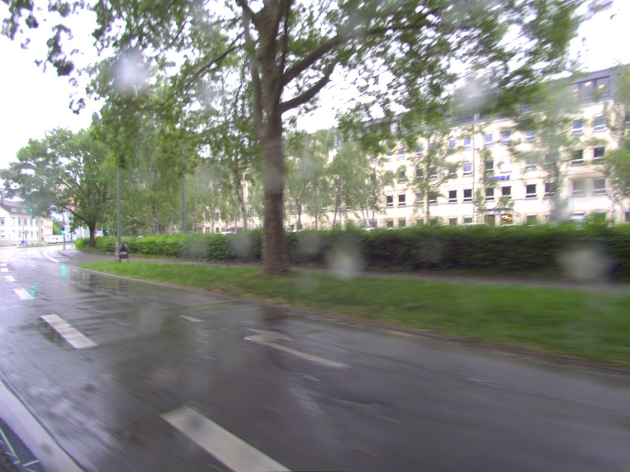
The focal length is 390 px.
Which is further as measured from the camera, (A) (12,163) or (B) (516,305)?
(A) (12,163)

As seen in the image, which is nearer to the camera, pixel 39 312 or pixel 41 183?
pixel 39 312

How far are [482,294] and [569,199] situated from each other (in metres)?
48.1

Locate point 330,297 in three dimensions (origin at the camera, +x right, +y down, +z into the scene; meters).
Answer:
(0.37, 1.43, 9.40)

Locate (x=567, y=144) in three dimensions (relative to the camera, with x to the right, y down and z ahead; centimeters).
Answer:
(1475, -519, 2307)

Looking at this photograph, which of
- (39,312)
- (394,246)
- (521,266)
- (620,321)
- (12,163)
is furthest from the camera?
(12,163)

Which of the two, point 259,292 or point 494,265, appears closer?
point 259,292

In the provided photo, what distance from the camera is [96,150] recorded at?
37.0 m

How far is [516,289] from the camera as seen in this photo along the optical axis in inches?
365

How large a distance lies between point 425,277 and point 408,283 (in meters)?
2.36

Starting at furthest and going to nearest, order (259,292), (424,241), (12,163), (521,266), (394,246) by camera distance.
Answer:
(12,163) → (394,246) → (424,241) → (521,266) → (259,292)

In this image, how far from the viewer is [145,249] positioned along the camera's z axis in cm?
2817

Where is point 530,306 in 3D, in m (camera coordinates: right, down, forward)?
(4.02, 1.28, 7.36)

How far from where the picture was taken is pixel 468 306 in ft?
25.5

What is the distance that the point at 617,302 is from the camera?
7.78 metres

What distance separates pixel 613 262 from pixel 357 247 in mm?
8140

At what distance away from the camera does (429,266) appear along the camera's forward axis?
1381 centimetres

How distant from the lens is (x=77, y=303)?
389 inches

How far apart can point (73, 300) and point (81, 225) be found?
40555mm

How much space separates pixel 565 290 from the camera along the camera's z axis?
900 cm

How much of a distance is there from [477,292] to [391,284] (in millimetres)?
2405

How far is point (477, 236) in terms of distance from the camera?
13027 millimetres

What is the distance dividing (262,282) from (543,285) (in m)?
7.69
